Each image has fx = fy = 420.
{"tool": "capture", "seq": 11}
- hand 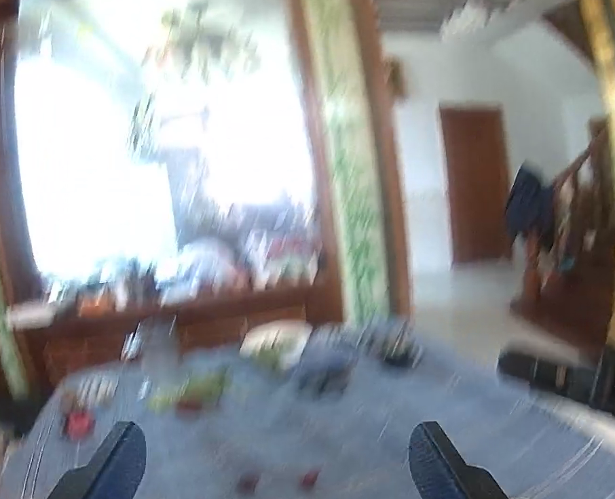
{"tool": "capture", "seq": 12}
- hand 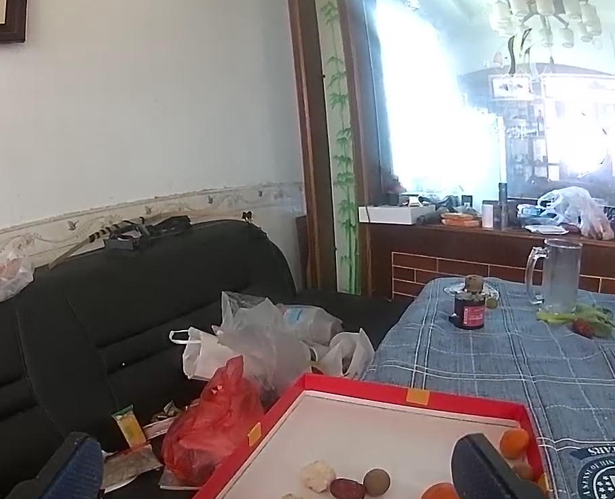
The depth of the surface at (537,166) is 1.33 m.
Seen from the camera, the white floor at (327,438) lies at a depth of 0.38 m.
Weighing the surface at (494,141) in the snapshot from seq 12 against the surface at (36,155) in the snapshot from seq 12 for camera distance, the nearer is the surface at (36,155) in the snapshot from seq 12.
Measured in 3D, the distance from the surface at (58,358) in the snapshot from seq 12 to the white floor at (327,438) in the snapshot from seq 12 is 0.77 m.
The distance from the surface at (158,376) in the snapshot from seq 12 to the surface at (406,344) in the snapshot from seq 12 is 0.70 m.
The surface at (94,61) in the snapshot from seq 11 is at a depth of 1.37 m.
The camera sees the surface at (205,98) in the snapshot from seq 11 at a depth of 1.44 m.
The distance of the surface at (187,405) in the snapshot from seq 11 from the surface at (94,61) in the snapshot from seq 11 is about 1.37 m.
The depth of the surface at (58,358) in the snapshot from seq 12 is 0.84 m.
